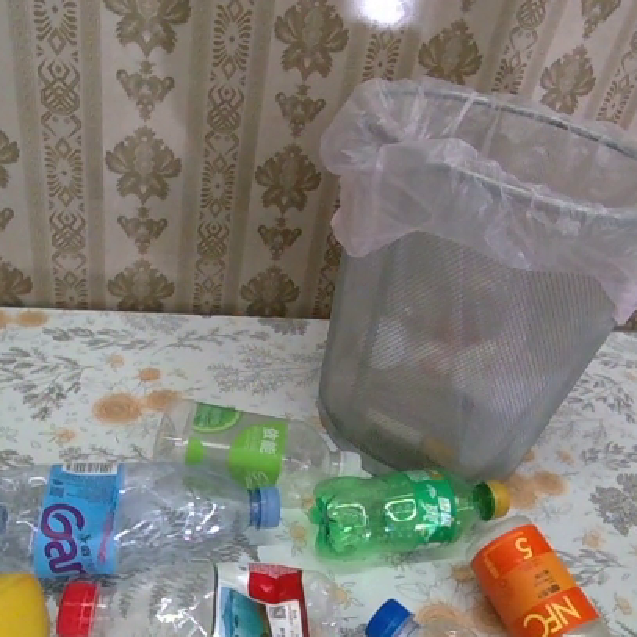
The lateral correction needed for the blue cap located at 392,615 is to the right.
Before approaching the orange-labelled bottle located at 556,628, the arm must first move 140mm to the right and 249mm down.
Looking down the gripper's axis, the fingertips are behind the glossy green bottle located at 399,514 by 288mm.
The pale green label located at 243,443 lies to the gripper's left.
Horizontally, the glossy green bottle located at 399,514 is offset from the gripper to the right.
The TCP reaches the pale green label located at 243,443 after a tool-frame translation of 74mm to the left, 177mm down and 324mm forward.
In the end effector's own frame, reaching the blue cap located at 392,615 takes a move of 32mm to the right, 234mm down and 211mm forward.
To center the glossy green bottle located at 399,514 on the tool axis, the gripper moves 43mm to the right and 214mm down.
